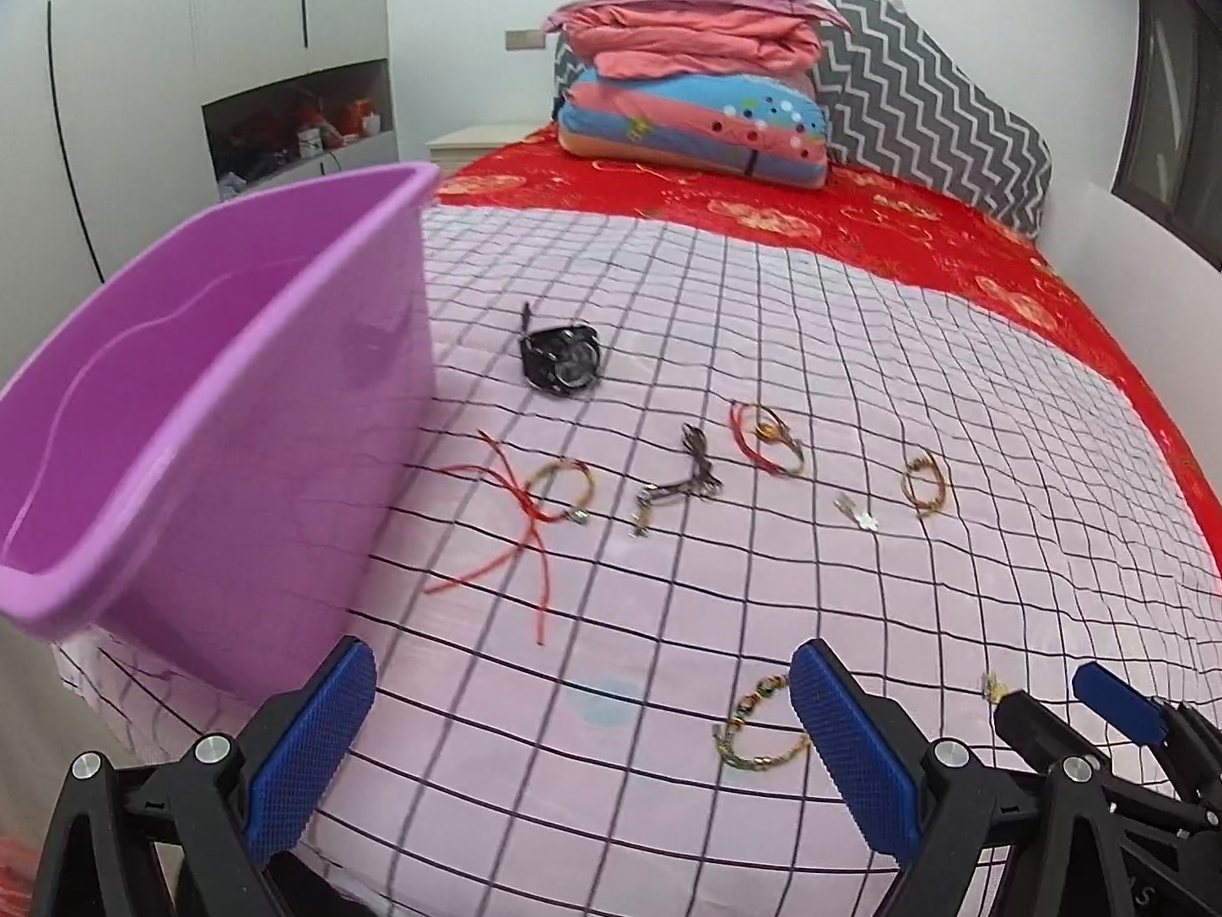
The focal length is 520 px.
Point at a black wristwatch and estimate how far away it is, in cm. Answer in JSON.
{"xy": [562, 360], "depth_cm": 39.7}
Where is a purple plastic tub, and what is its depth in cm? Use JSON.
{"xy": [182, 478], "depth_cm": 11.7}
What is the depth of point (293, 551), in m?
0.21
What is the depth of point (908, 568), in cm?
30.7
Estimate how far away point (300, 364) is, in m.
0.19
